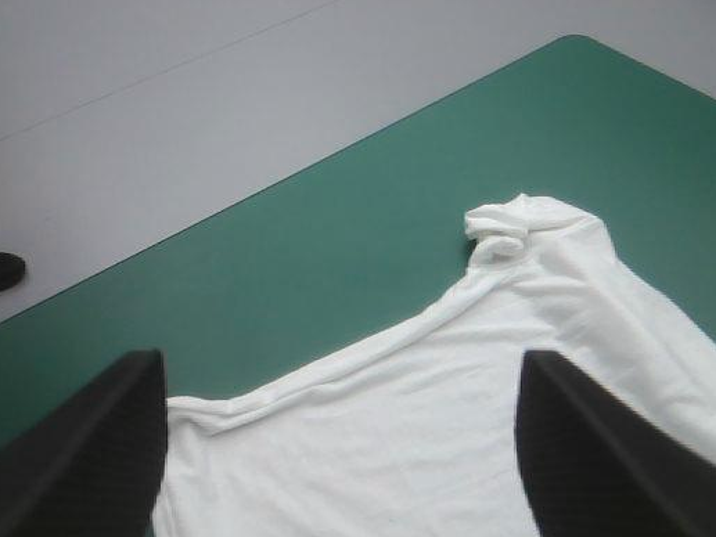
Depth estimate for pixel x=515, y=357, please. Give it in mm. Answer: 639 millimetres
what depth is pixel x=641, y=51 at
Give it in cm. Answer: 98.1 centimetres
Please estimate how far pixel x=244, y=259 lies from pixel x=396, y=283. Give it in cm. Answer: 16.7 centimetres
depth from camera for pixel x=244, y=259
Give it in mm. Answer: 737 millimetres
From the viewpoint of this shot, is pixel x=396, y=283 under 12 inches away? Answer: no
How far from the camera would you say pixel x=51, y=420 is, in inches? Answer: 3.6 inches
